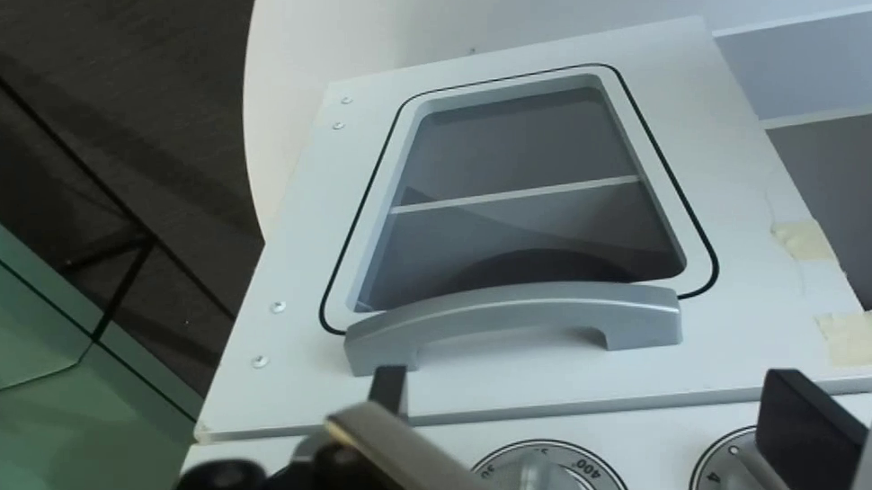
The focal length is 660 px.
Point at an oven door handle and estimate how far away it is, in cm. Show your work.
Location: (627, 310)
Edge pixels: (344, 340), (679, 305)
Size in pixels = √((679 - 344)² + (340 - 305)²) = 337 px
Actual size ≈ 12.1 cm
Distance = focal length × actual size / size in pixels = 660 × 12.1 / 337 = 23.7 cm
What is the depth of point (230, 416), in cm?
25.4
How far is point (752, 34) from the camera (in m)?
0.410
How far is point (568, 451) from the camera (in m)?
0.216
